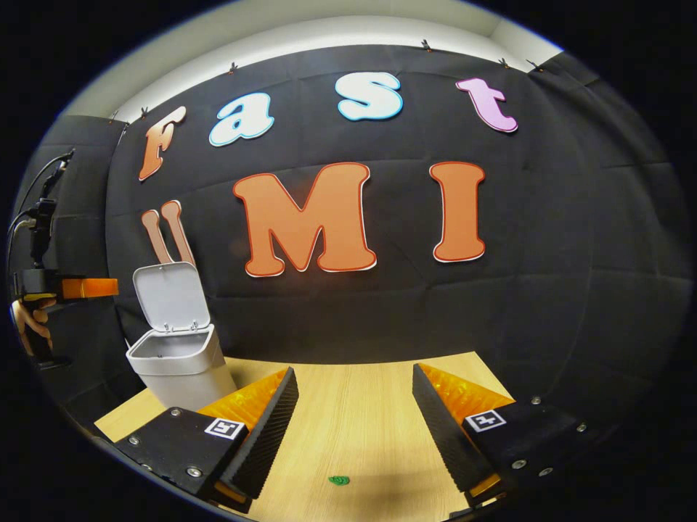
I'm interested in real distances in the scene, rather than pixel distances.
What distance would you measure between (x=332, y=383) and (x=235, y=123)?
38.57 inches

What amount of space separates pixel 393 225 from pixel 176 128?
86.3 centimetres

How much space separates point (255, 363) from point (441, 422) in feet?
2.66

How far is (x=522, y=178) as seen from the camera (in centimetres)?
57.1

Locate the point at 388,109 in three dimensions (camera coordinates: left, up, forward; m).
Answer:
(-0.117, 0.506, 0.545)

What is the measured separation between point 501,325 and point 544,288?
238 millimetres

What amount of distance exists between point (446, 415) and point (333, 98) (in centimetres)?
78.9

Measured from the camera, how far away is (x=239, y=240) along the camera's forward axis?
25.14 inches

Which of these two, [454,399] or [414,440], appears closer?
[454,399]

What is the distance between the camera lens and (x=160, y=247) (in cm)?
56.0

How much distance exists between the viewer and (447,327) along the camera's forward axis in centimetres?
68.3

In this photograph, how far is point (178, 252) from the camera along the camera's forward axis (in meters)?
0.58

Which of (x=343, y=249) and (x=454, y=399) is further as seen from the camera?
(x=343, y=249)

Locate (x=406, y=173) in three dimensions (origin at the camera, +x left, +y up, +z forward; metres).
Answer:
(-0.155, 0.267, 0.578)

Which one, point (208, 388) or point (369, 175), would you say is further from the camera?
point (369, 175)

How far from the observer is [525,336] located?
68.8cm

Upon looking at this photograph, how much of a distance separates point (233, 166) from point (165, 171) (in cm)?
26.7

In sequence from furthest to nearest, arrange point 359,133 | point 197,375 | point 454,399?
point 359,133, point 197,375, point 454,399

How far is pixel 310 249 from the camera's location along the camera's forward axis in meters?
0.62

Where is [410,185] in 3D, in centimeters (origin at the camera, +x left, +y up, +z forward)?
(-16.6, 22.9, 58.5)

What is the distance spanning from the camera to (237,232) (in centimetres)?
63.4

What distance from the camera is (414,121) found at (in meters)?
0.55

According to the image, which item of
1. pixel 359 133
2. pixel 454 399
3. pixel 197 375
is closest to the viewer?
pixel 454 399
